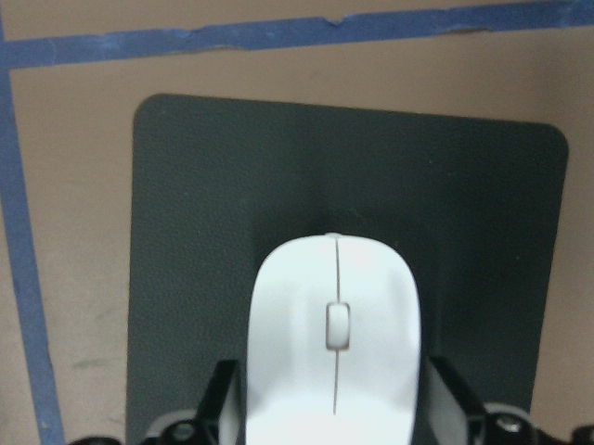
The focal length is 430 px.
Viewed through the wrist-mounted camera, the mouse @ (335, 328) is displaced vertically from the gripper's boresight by 2.7 cm up.
